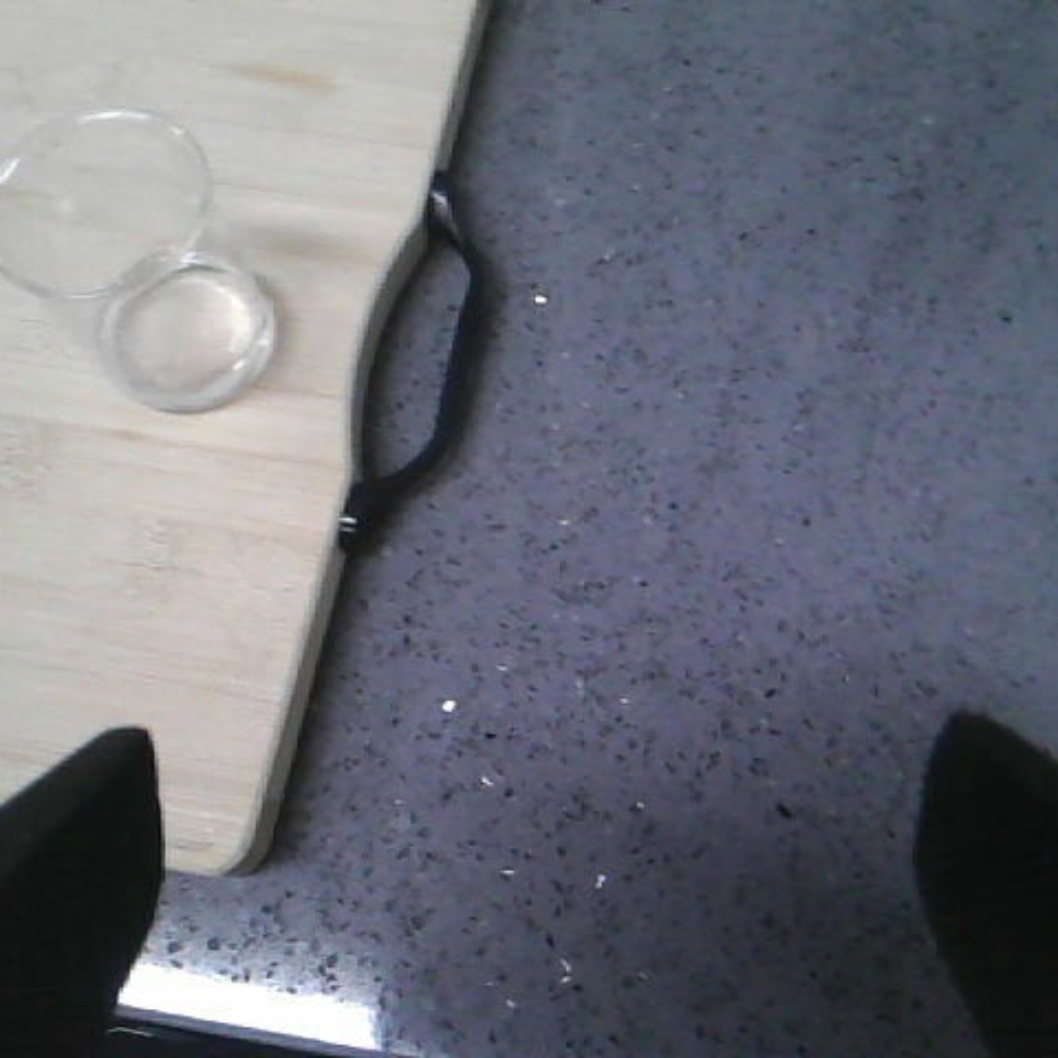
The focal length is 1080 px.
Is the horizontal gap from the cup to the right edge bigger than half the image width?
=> Yes
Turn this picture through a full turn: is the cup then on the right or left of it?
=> Left
